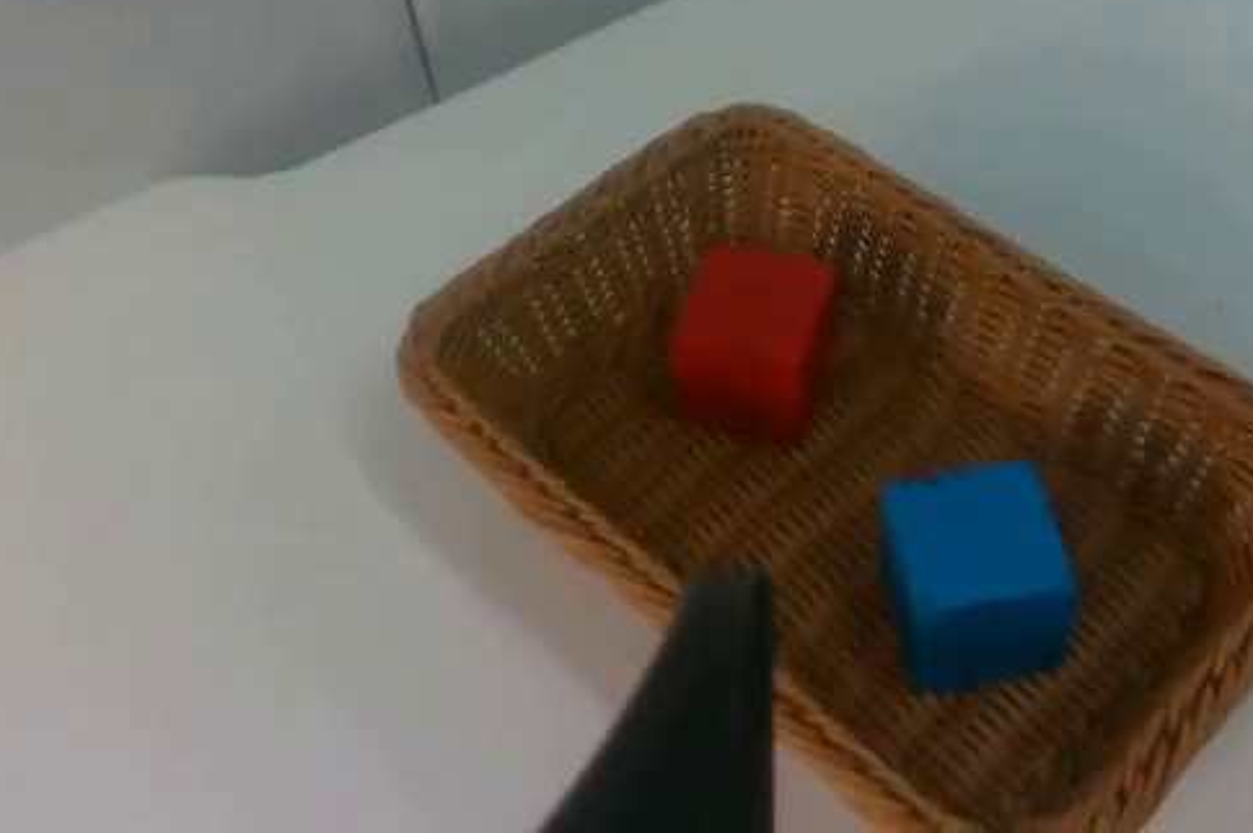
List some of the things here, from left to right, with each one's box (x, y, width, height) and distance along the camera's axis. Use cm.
red cube: [671, 246, 163, 199], 55.7 cm
blue cube: [880, 463, 197, 230], 48.7 cm

